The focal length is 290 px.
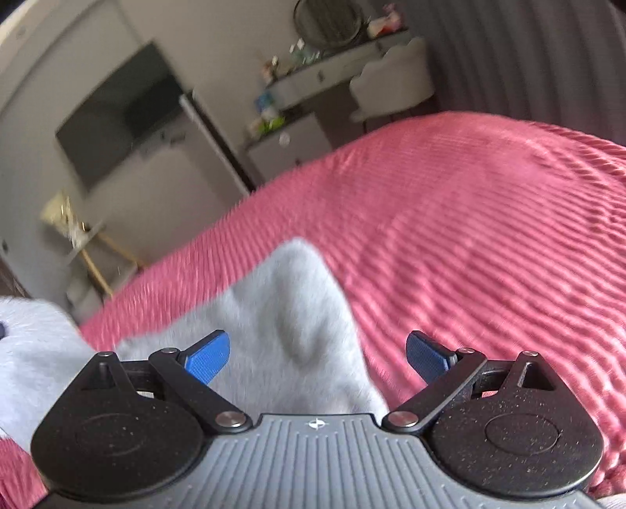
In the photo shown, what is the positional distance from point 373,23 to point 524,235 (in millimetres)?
1806

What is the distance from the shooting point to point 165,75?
1.341 meters

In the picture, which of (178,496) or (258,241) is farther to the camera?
(258,241)

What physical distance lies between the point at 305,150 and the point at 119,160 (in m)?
1.294

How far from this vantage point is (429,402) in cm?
6.4

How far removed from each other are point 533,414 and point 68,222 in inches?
89.32

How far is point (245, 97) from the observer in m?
1.516

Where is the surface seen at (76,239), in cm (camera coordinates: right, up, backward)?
(-166.0, 20.0, -148.9)

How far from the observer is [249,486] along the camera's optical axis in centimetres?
3.9

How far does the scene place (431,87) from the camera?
45.54 inches

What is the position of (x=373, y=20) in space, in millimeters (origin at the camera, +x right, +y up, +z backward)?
(338, 1532, -1300)

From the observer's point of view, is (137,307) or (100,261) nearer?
(137,307)

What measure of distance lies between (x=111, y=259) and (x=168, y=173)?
86.3 cm

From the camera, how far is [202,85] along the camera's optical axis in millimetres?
1429

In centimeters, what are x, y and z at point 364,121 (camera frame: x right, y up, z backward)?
(24.9, 78.2, -141.7)

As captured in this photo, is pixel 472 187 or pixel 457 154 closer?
pixel 472 187

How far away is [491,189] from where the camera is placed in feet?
0.900

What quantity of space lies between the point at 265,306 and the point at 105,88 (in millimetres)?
2088

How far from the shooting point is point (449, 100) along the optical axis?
1.264m

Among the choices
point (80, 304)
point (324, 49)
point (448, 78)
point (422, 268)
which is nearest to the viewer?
point (422, 268)

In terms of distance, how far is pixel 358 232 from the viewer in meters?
0.342

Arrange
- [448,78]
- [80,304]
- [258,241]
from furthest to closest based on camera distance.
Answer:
[80,304] > [448,78] > [258,241]

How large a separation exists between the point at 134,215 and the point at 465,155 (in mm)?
2126
